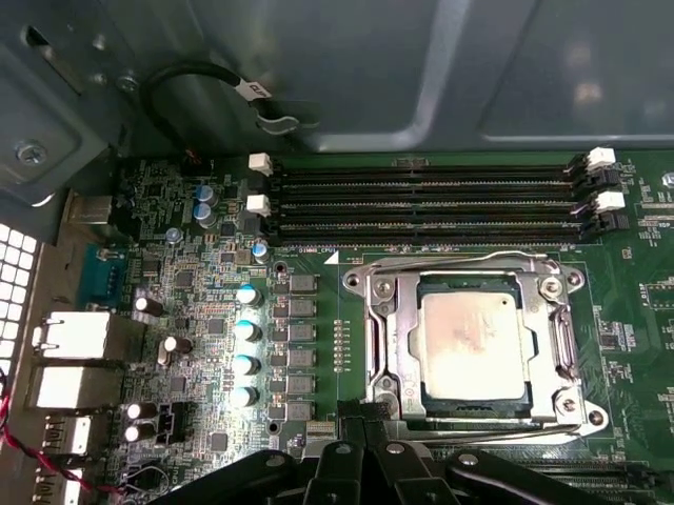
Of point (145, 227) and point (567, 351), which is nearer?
point (567, 351)

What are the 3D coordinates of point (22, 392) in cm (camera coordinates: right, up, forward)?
(-10.9, -4.7, 14.3)

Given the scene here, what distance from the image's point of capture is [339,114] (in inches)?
7.14

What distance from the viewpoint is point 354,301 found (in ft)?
0.587

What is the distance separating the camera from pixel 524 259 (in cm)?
17.8

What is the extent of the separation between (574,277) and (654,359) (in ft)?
0.143

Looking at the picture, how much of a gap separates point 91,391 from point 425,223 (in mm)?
150

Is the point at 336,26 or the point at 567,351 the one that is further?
the point at 567,351

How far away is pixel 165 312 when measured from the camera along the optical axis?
181 mm

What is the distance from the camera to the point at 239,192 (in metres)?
0.197

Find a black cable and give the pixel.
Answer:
[198, 69]

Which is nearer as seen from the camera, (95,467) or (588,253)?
(95,467)

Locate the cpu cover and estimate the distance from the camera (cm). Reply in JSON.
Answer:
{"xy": [399, 352], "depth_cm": 16.6}

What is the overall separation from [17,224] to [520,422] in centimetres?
19.8

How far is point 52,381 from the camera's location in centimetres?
14.7

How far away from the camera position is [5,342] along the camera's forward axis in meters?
0.138

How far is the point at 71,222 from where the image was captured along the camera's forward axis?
0.167 metres

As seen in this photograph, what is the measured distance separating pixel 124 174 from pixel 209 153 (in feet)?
0.138

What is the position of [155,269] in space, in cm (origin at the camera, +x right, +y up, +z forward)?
(-8.2, -0.5, 18.7)
